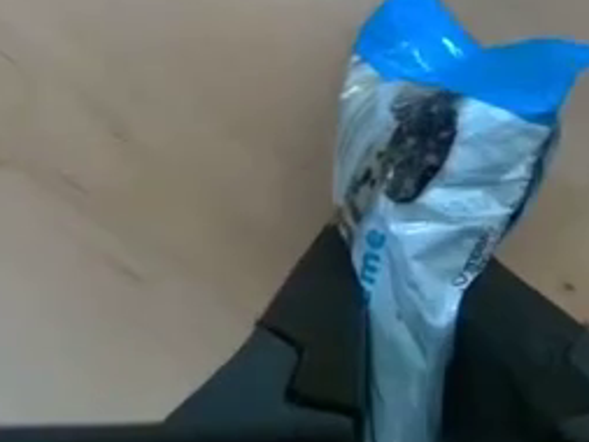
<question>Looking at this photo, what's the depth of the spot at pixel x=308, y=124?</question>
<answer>Depth: 10.5 cm.</answer>
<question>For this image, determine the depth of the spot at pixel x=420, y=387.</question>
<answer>Depth: 8.7 cm.</answer>
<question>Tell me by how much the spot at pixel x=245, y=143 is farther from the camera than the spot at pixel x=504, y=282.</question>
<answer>Approximately 2.1 cm.</answer>
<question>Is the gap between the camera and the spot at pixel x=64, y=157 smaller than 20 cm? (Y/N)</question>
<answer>Y.</answer>
